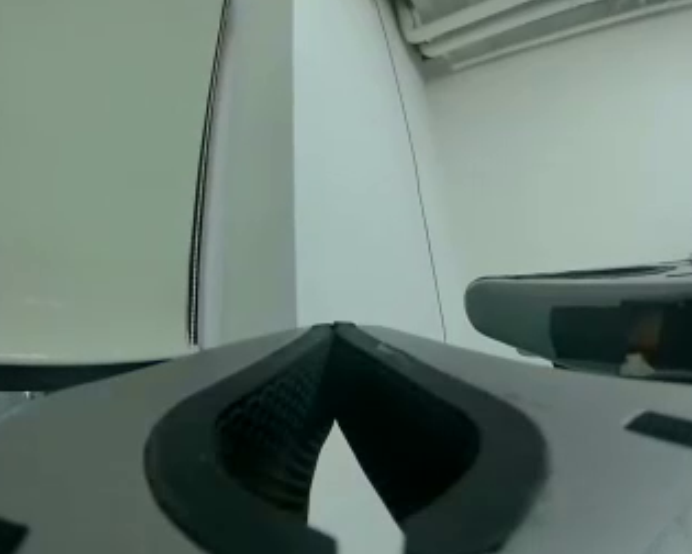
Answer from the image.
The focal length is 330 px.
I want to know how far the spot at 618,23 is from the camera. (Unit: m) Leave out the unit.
1.270
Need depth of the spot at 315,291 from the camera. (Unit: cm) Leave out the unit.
51.1
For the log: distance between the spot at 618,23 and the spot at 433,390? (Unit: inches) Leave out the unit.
96.8
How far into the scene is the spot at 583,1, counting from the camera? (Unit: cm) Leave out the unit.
112.3
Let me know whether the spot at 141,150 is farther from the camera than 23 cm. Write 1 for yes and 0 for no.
1
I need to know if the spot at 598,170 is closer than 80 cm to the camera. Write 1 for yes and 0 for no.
0
